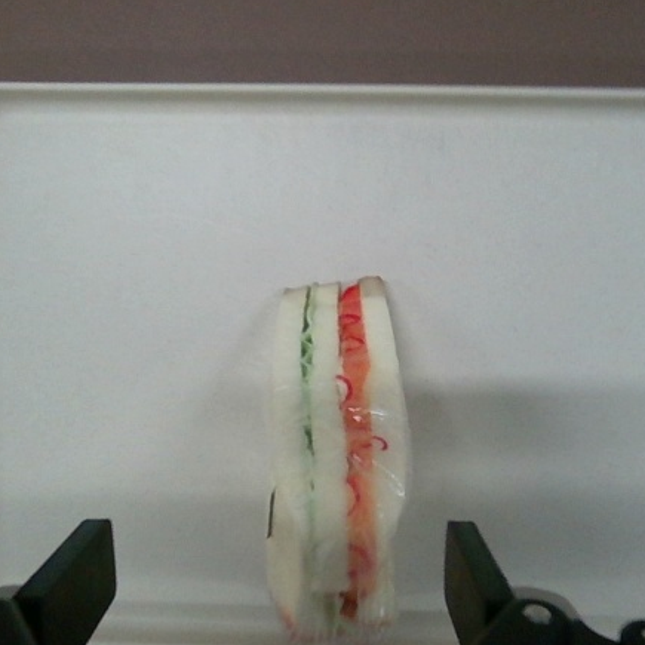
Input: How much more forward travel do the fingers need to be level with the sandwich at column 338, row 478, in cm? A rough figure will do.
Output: 4 centimeters.
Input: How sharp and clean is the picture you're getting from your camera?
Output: It's a bit soft and grainy, but the main things are still easy to make out.
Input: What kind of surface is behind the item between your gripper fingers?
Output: A plain, whitish, smooth surface with a raised rim
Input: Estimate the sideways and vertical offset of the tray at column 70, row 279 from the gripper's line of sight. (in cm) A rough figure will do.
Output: Left 11 centimeters, up 6 centimeters.
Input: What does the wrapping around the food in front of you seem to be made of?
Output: It seems to be thin, clear plastic film.
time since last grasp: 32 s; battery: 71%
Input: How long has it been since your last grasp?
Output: 32 seconds
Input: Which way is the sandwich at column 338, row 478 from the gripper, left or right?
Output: Right.
